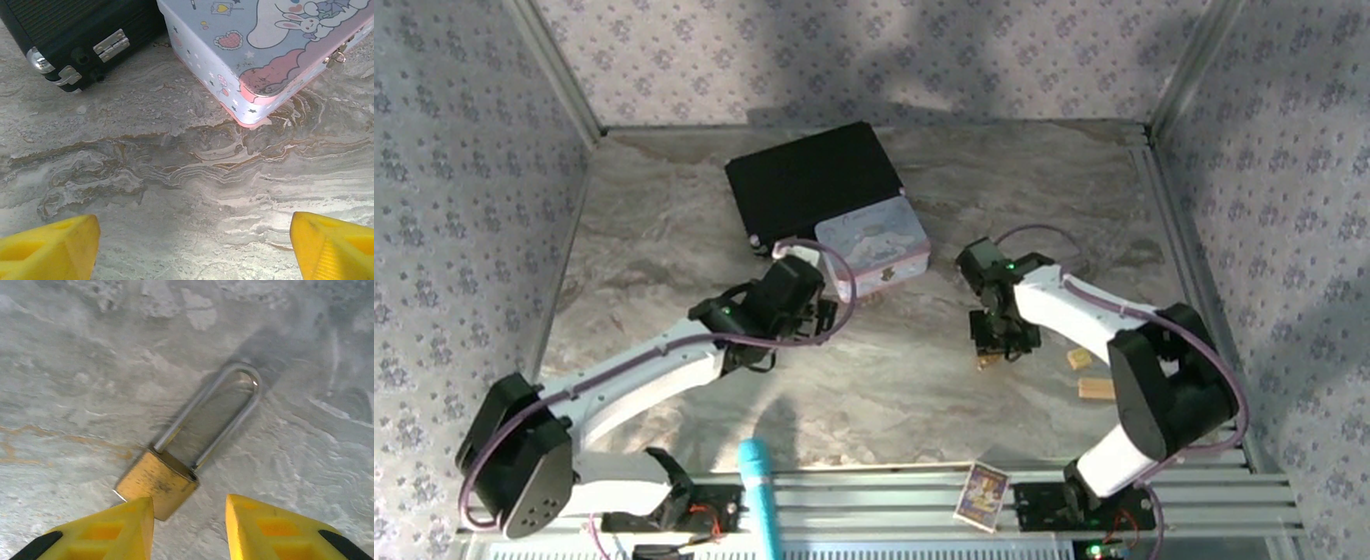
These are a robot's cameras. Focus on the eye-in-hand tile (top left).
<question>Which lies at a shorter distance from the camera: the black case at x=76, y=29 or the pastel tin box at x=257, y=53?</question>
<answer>the pastel tin box</answer>
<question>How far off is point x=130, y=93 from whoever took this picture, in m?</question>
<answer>0.237m</answer>
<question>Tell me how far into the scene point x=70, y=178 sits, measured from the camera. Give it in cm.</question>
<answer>21.9cm</answer>
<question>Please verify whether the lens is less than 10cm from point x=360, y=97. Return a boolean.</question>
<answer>false</answer>
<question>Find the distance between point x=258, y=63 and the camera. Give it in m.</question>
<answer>0.152m</answer>
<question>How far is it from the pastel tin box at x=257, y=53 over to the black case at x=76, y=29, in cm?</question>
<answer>14.2cm</answer>
